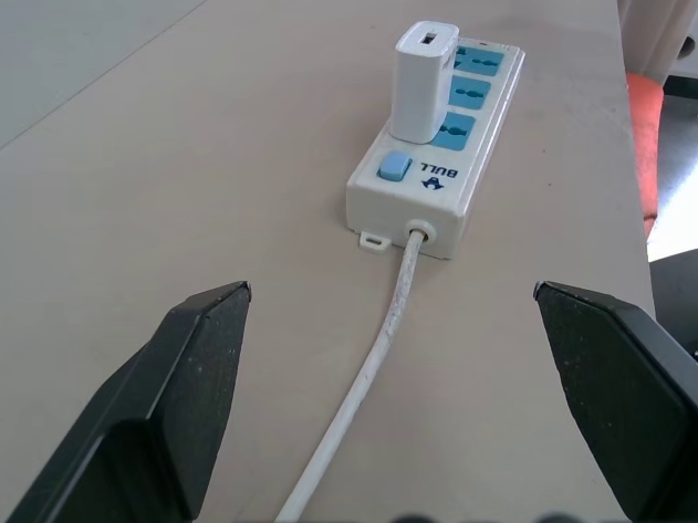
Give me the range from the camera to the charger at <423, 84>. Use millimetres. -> 194 mm.
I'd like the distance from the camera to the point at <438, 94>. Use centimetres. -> 19.8 cm.
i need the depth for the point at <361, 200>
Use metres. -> 0.206 m.
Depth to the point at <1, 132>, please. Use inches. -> 10.7 in.
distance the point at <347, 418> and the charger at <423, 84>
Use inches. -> 5.7 in.
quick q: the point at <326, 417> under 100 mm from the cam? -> No.
